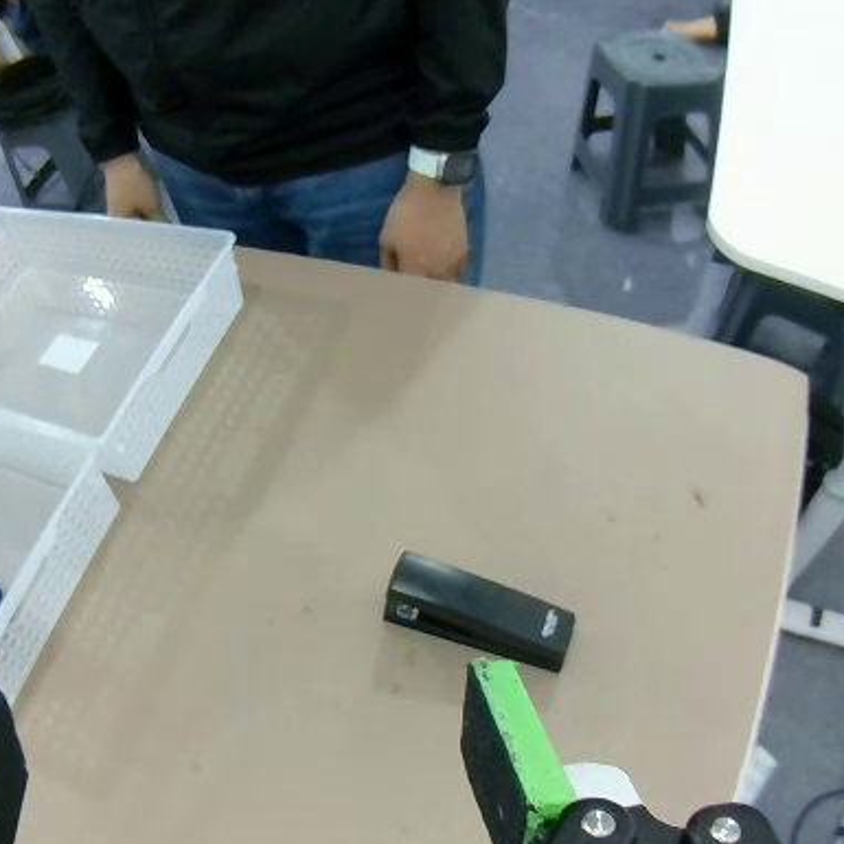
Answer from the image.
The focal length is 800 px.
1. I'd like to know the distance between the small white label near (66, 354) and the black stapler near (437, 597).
Approx. 0.415 meters
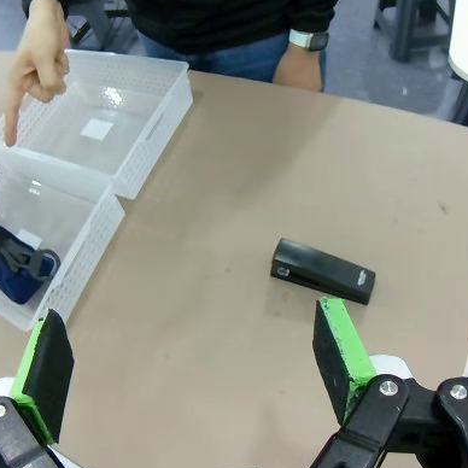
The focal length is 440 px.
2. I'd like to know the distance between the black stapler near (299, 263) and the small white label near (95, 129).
Approx. 0.414 meters
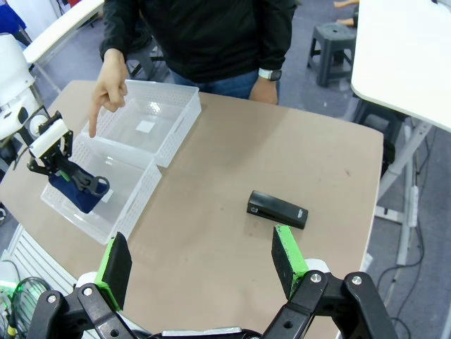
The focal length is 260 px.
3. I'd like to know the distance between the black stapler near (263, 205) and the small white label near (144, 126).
Approx. 0.414 meters
